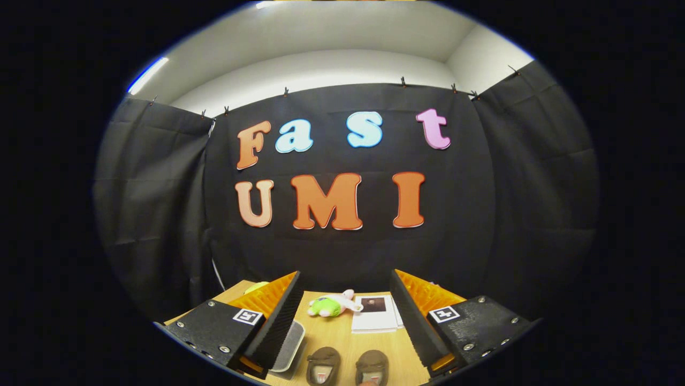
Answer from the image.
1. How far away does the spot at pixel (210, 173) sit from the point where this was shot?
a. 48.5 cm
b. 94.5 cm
b
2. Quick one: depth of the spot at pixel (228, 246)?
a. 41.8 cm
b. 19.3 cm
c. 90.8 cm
c
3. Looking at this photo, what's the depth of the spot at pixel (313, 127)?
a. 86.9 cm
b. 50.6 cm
a
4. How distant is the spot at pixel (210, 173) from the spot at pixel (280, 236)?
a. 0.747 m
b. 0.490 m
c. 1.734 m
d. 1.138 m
a
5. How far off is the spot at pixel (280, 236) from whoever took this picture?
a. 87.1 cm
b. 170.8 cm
a
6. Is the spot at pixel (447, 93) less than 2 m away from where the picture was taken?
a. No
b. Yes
b
